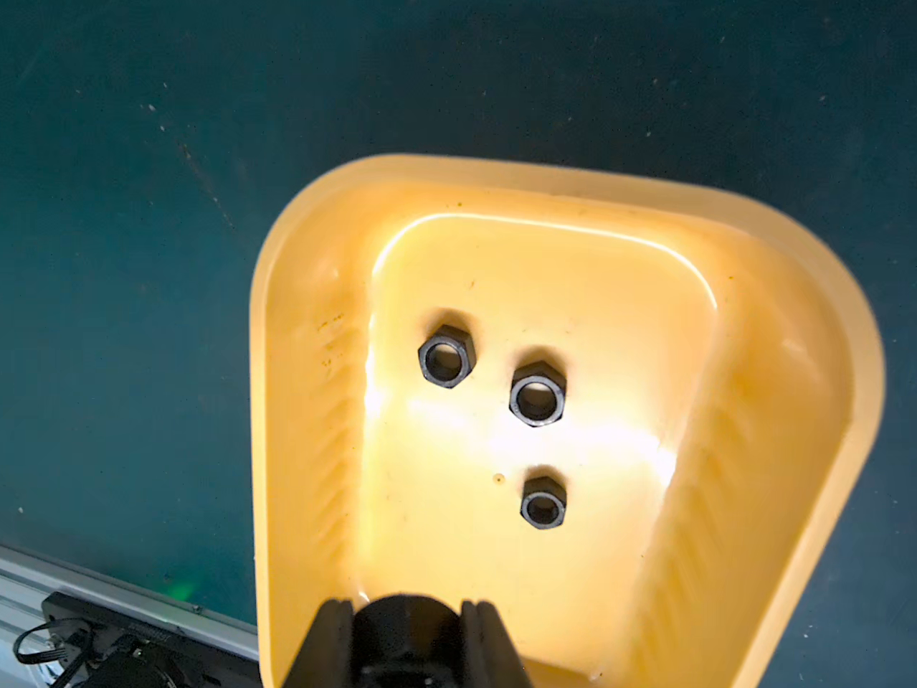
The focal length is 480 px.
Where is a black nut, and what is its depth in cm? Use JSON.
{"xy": [406, 651], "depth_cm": 7.3}
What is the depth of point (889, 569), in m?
0.18
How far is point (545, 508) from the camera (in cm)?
20.6
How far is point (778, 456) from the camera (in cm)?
13.6
